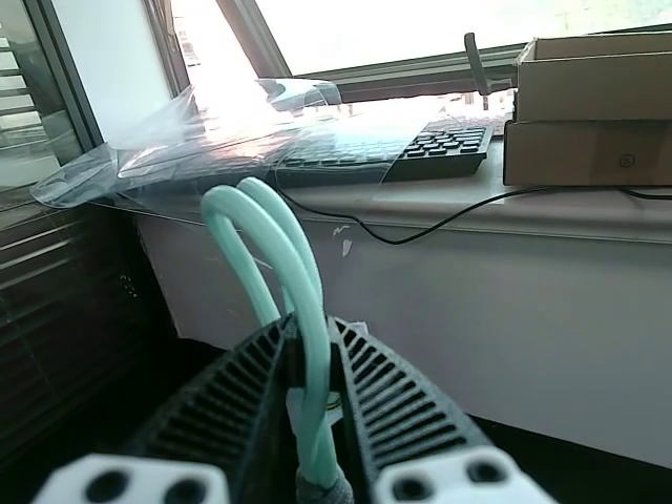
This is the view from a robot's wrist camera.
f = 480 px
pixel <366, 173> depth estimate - 42.0 centimeters
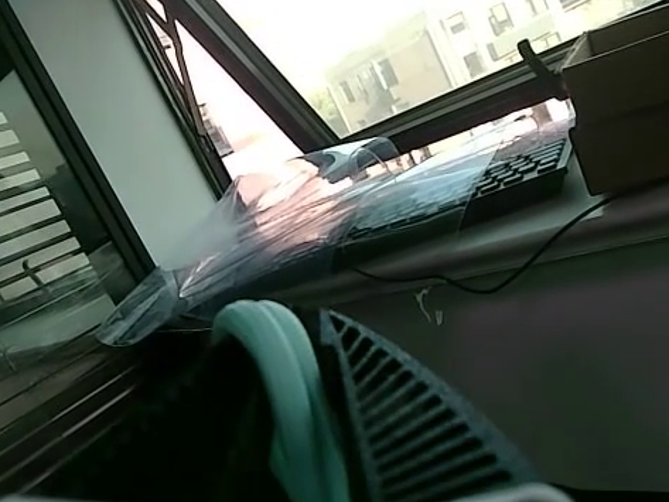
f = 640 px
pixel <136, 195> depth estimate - 73.7 centimeters
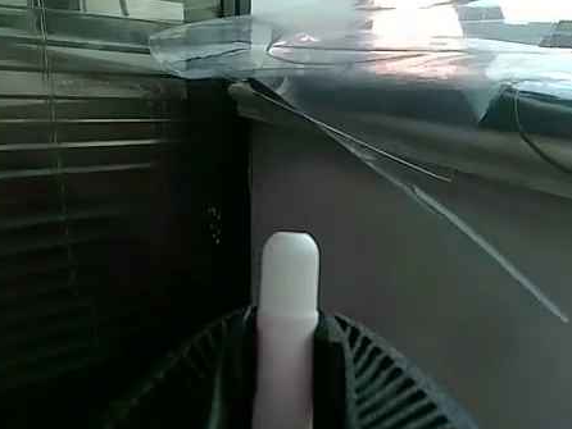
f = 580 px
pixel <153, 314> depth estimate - 57.3 centimeters
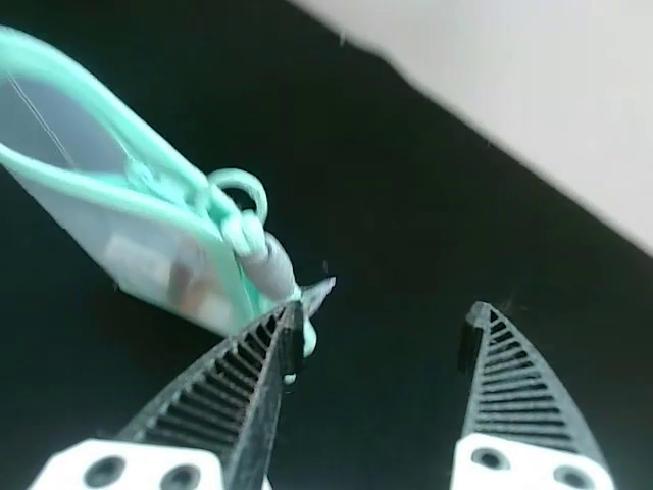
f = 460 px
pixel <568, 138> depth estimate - 36.2 centimeters
